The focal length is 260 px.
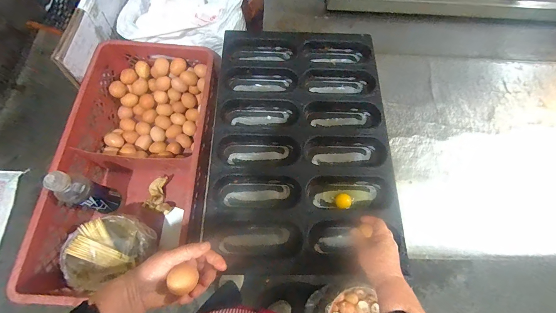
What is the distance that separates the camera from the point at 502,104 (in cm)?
69.8

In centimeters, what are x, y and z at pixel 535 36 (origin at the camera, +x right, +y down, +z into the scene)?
(86.0, -40.2, 85.7)

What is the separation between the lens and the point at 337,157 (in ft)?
2.003

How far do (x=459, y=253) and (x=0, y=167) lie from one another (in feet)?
6.640

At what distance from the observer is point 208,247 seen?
37.0 centimetres

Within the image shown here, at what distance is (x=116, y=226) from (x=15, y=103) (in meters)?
1.428

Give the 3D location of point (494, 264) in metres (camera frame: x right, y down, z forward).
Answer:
(1.022, 0.509, 1.207)

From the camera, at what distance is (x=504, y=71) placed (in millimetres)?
737

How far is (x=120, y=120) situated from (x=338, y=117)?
2.185 feet

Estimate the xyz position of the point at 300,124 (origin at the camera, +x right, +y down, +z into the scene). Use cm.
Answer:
(5.4, -7.7, 62.0)

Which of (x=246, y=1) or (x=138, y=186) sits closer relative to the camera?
(x=138, y=186)

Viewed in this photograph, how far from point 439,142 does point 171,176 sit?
2.435 ft

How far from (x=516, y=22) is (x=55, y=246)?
1504mm

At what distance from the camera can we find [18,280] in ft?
1.660

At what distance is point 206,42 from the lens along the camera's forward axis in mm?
757

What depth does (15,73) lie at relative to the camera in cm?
144.2

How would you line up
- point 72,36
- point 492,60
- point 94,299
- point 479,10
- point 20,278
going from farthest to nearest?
1. point 479,10
2. point 492,60
3. point 72,36
4. point 20,278
5. point 94,299

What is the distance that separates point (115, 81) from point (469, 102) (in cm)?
102.1

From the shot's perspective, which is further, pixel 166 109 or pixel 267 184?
pixel 166 109

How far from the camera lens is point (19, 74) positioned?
145.8cm

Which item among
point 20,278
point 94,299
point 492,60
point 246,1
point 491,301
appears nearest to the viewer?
point 94,299

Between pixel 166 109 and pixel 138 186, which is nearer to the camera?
pixel 138 186

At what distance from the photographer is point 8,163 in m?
1.372
